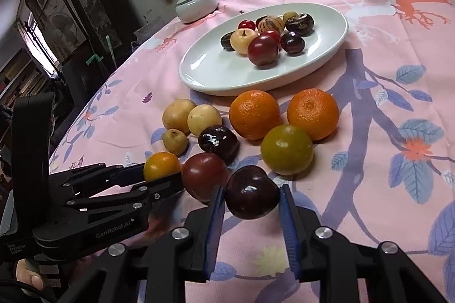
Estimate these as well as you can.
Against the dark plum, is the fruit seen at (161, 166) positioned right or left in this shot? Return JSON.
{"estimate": "left"}
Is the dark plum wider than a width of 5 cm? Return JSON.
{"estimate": false}
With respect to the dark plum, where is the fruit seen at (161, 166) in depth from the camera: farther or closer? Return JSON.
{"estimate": "farther"}
